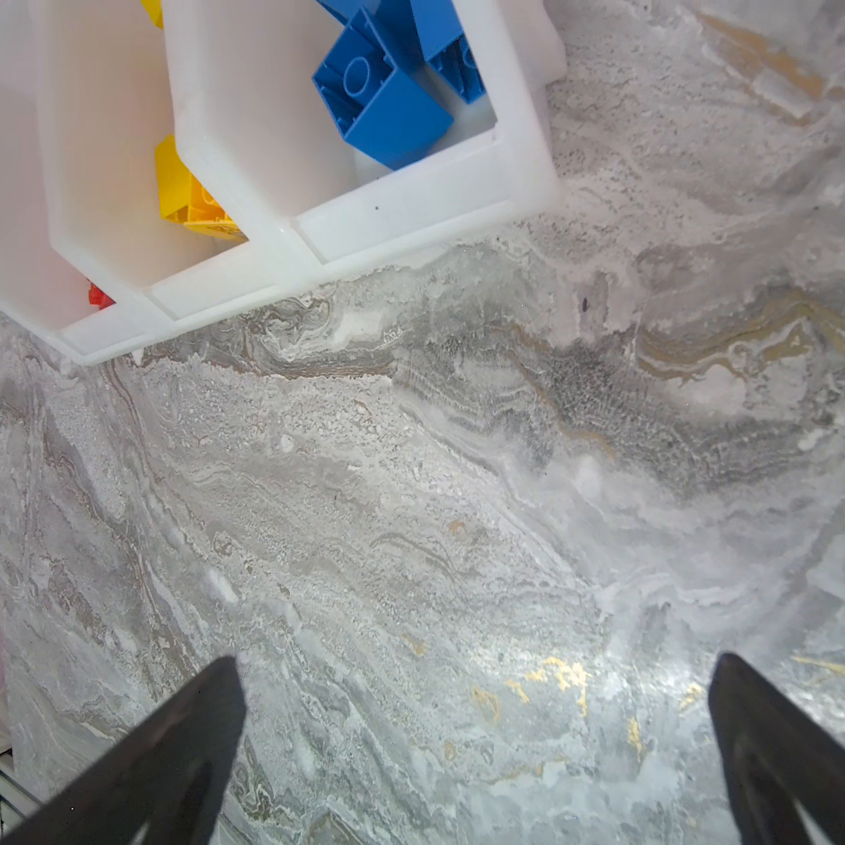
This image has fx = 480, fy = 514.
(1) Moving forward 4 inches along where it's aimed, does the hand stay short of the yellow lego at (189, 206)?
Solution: yes
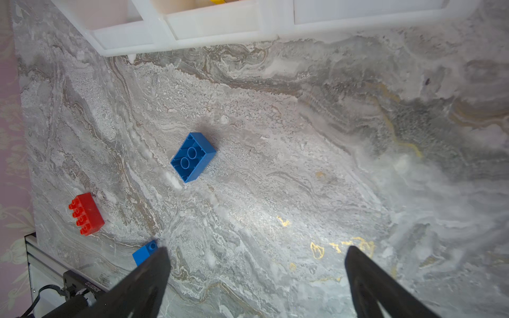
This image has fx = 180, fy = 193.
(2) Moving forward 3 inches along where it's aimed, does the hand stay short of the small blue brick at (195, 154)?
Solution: yes
